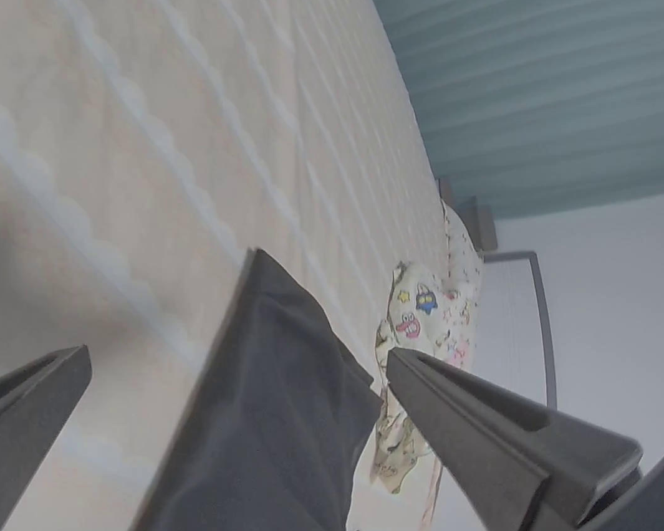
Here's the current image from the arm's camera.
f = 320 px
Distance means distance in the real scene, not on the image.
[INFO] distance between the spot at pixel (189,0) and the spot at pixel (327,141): 23.4 centimetres
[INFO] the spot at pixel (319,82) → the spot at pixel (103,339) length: 38.5 centimetres
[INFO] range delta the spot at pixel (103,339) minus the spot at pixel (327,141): -25.2 centimetres
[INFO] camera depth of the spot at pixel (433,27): 121.5 centimetres
